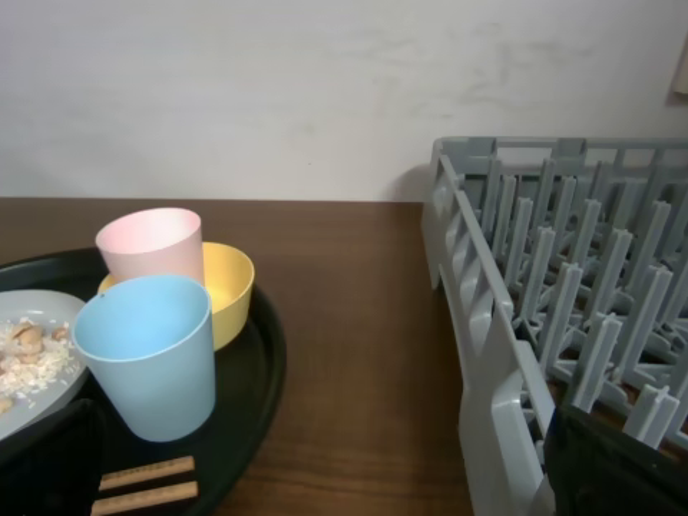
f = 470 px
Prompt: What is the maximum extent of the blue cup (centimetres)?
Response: 10.2

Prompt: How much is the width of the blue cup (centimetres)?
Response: 6.6

